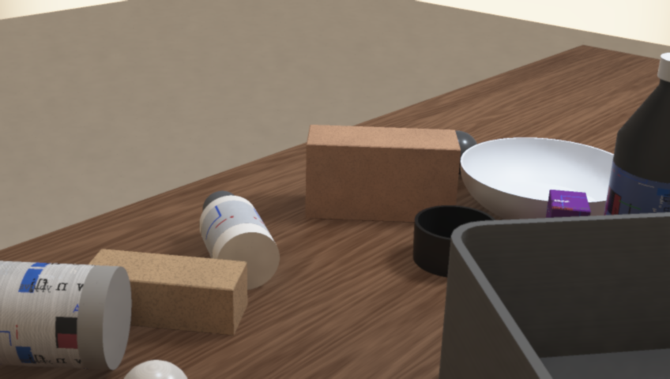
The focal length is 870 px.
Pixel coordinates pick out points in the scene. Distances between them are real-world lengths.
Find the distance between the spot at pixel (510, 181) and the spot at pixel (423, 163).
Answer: 5.3 in.
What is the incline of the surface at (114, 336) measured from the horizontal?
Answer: 90 deg.
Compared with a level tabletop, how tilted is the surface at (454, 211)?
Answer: 88 deg.
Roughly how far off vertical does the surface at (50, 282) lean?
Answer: 69 deg.
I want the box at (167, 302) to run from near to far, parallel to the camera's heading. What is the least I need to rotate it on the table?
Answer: 83 deg.
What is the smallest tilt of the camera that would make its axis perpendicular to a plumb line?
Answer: 23 deg.
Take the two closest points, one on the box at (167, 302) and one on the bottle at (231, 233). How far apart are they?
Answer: 0.5 in.
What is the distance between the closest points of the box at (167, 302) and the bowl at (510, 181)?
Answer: 9.0 in.
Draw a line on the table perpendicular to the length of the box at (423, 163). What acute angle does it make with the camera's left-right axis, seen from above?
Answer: 89 deg.
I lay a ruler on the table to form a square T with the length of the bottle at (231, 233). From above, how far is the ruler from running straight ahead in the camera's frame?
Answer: 71 deg.
